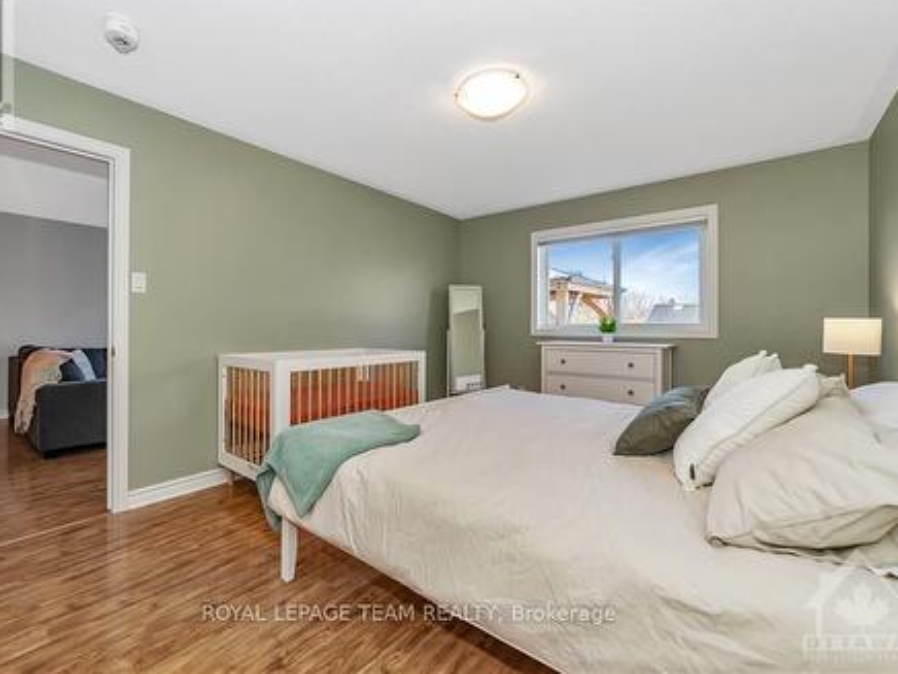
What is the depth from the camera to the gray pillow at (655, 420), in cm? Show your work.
Edge pixels: (613, 453), (708, 388)
Real span across the line of sight ≈ 40.7 cm
Apparent span = √((708 - 613)² + (453 - 388)²) = 115 px
Focal length ≈ 440 px
Distance from the camera = focal length × real span / apparent span = 440 × 40.7 / 115 = 155.7 cm
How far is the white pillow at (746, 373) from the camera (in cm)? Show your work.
Edge pixels: (705, 397), (780, 359)
Real span across the line of sight ≈ 33.5 cm
Apparent span = √((780 - 705)² + (397 - 359)²) = 84 px
Distance from the camera = focal length × real span / apparent span = 440 × 33.5 / 84 = 175.5 cm
